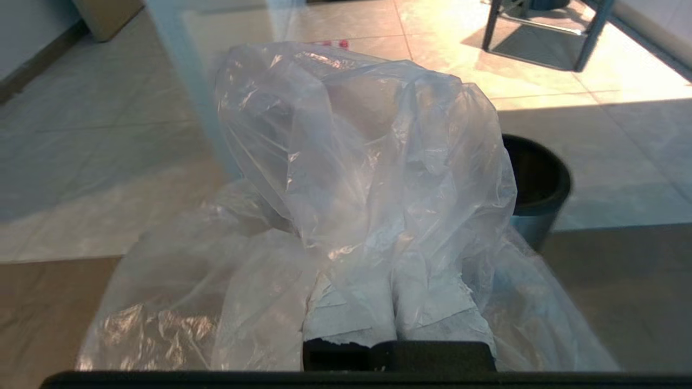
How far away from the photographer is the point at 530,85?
1.357m

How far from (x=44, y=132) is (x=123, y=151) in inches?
16.57

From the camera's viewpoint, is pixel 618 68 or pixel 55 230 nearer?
pixel 55 230

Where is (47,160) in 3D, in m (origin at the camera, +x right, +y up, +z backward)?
(-1.083, 0.130, -1.245)

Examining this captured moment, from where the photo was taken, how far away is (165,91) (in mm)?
1540

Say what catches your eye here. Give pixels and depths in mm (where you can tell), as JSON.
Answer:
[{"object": "steel bin", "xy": [538, 189], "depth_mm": 655}, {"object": "trash bag", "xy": [346, 178]}]

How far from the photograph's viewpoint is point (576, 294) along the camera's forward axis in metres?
0.778

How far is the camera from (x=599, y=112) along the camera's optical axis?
4.006 ft

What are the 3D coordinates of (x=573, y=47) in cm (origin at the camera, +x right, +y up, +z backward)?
(100.2, 66.2, -154.5)

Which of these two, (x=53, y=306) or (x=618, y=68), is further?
(x=618, y=68)

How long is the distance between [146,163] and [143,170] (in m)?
0.038

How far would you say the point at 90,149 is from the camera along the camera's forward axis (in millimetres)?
1275

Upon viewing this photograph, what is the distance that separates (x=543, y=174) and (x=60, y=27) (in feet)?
8.155

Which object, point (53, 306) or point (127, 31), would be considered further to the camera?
point (127, 31)

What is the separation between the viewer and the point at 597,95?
129.2cm

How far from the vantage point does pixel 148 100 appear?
148.9 cm

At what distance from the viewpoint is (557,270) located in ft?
2.687

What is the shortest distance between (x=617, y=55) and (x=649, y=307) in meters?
1.226
